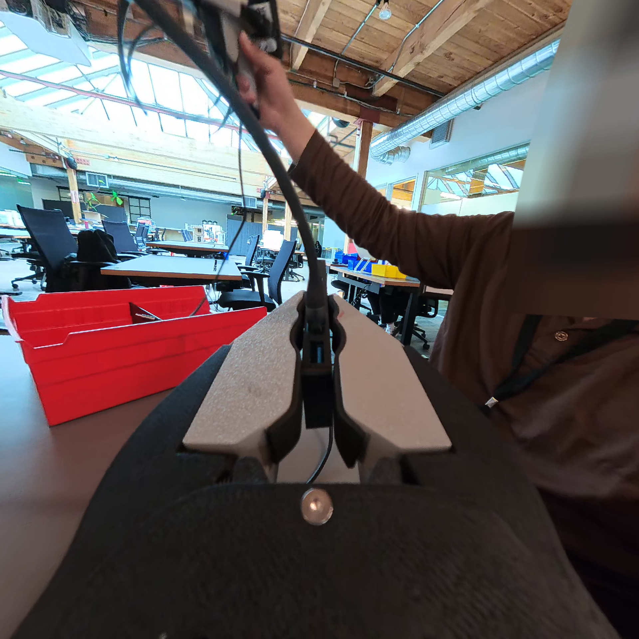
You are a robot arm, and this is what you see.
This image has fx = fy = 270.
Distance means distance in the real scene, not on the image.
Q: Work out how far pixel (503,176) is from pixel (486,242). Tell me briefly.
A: The straight-line distance between pixel (503,176) and pixel (486,242) is 14.0 ft.
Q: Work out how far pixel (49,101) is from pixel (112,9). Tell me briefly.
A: The straight-line distance between pixel (49,101) and pixel (112,9) is 11.0 ft.
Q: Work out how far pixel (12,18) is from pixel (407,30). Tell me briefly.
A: The straight-line distance between pixel (12,18) and pixel (407,30) is 12.5 ft.
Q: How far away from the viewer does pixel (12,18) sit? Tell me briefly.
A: Pixel (12,18) sits 7.6 ft from the camera.
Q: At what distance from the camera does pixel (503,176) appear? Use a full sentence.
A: In this image, the depth of pixel (503,176) is roughly 11.8 ft.
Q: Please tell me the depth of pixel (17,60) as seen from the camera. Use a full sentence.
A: From the viewpoint of this photo, pixel (17,60) is 13.2 ft away.
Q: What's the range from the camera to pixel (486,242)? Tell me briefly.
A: Pixel (486,242) sits 1.4 ft from the camera.
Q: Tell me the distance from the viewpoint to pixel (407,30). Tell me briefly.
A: The photo places pixel (407,30) at a depth of 10.1 ft.
